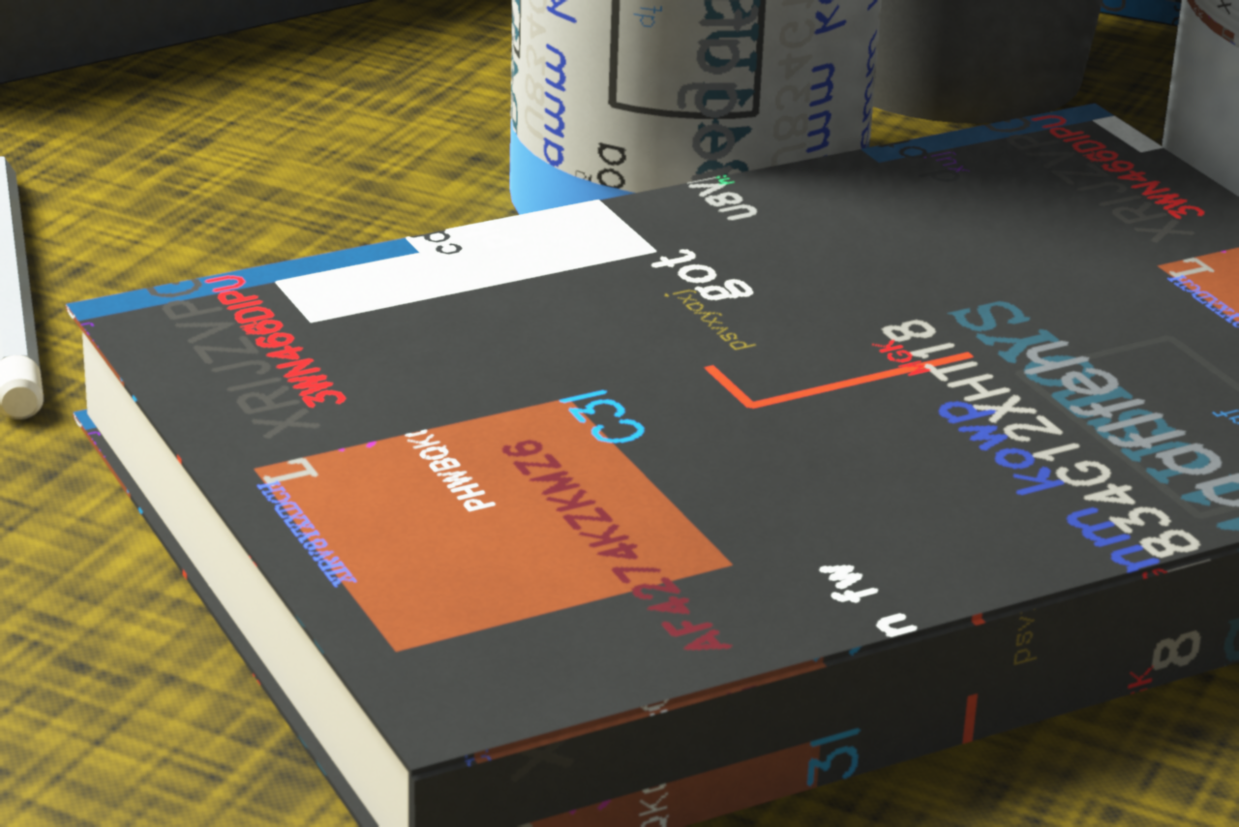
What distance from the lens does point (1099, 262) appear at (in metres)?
0.50

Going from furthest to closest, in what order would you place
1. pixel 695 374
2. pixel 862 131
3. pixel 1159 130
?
pixel 1159 130, pixel 862 131, pixel 695 374

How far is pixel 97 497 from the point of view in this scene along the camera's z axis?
46.3cm

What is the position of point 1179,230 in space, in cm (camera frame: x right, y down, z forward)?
(9.6, -3.1, 51.0)

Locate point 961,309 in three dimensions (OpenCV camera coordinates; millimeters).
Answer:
(55, -17, 482)

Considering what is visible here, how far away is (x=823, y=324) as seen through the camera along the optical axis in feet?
1.56

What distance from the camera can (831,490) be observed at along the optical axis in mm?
432

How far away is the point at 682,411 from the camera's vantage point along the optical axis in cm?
45.1

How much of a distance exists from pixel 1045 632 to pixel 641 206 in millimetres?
132

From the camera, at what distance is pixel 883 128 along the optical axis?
0.59 metres

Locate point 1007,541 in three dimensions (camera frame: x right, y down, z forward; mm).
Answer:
(55, 18, 421)

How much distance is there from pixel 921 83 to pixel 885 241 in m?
0.10

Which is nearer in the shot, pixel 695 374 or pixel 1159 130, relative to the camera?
pixel 695 374

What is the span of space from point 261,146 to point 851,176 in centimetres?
12.2

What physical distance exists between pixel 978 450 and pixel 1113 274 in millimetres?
66

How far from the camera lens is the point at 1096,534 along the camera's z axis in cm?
42.4

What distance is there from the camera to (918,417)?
1.480 feet

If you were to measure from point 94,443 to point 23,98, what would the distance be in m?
0.14

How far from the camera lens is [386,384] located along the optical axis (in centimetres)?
45.5

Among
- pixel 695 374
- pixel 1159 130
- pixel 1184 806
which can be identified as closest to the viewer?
pixel 1184 806

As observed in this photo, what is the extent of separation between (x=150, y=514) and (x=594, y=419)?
71 millimetres

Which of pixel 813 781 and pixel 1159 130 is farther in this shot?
pixel 1159 130

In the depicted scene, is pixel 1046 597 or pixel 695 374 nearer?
pixel 1046 597
